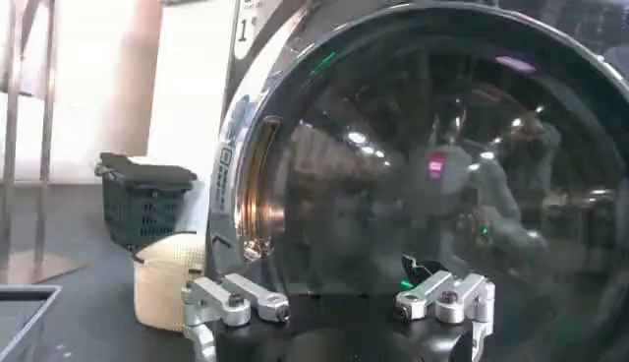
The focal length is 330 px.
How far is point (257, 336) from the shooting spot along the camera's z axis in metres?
0.12

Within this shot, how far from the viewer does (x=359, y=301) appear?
15.4 centimetres

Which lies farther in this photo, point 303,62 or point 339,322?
point 303,62

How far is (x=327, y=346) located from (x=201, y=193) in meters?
1.60

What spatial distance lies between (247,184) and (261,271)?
0.12 metres

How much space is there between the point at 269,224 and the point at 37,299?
595 mm

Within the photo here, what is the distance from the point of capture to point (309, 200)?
0.46 metres

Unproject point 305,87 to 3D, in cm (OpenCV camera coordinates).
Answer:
(-1.7, -12.5, 40.6)

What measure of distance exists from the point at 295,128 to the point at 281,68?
0.09 metres

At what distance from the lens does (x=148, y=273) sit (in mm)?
899

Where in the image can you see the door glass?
(432, 167)

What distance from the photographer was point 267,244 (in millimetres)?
454

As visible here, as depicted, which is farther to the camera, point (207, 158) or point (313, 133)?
point (207, 158)

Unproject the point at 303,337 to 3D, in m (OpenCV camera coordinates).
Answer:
(-0.006, 0.057, 0.124)

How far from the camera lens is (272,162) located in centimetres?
45.1

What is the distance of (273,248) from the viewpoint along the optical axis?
1.500 ft

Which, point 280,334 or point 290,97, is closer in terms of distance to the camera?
point 280,334

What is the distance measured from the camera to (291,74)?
1.267 feet
